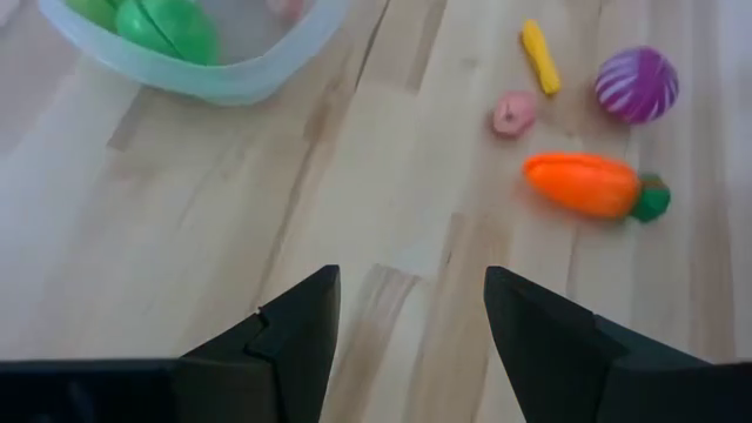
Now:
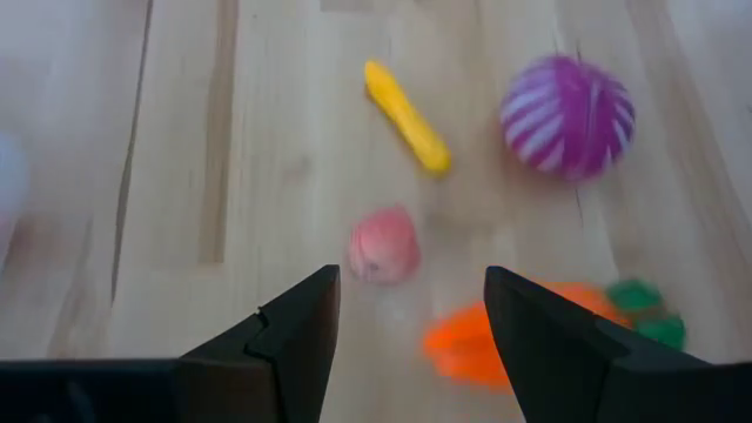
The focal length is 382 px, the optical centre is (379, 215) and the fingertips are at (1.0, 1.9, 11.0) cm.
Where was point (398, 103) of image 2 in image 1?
[539, 45]
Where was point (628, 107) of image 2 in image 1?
[676, 83]
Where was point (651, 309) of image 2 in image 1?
[654, 183]
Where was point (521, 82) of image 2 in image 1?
[614, 57]
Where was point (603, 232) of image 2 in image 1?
[637, 154]
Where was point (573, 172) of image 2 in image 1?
[630, 115]
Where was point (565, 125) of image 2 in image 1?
[635, 82]
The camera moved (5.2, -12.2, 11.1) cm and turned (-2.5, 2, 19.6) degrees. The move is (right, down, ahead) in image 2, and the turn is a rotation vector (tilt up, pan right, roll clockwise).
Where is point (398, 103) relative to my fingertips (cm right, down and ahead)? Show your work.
Match in image 1: (539, 45)
Lens distortion: small
Corrected for the turn = (539, 45) rotated by (2.5, -2, -19.6) degrees = (458, -16)
Parallax in y = -16 − 103 = -119 px
Pixels from centre = -16 − 215 = -231 px
Depth = (focal length × move down − pixels from centre × move ahead) ÷ parallax = (382 × (-12.2) − (-231) × 11.1) ÷ (-119) = (-4660.4 − (-2564.1)) ÷ (-119) = -2096.3 ÷ (-119) = 17.6 cm
Right of the camera = (x − centre x) × depth ÷ focal length = (398 − 379) × 17.6 ÷ 382 = 0.9 cm
Down from the camera = (y − centre y) × depth ÷ focal length = (103 − 215) × 17.6 ÷ 382 = -5.2 cm
From the fingertips = (right, down, depth) − fingertips = (0.9, -5.2, 17.6) − (1.0, 1.9, 11.0) = (-0.1, -7.1, 6.6) cm
Would closing now pinch that exact spot? no
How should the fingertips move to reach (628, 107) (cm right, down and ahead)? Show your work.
Match in image 1: (676, 83)
Lens distortion: small
Corrected for the turn = (676, 83) rotated by (2.5, -2, -19.6) degrees = (598, -23)
Parallax in y = -23 − 107 = -130 px
Pixels from centre = -23 − 215 = -238 px
Depth = (focal length × move down − pixels from centre × move ahead) ÷ parallax = (382 × (-12.2) − (-238) × 11.1) ÷ (-130) = (-4660.4 − (-2641.8)) ÷ (-130) = -2018.6 ÷ (-130) = 15.5 cm
Right of the camera = (x − centre x) × depth ÷ focal length = (628 − 379) × 15.5 ÷ 382 = 10.1 cm
Down from the camera = (y − centre y) × depth ÷ focal length = (107 − 215) × 15.5 ÷ 382 = -4.4 cm
From the fingertips = (right, down, depth) − fingertips = (10.1, -4.4, 15.5) − (1.0, 1.9, 11.0) = (9.1, -6.3, 4.5) cm
Would closing now pinch that exact spot? no
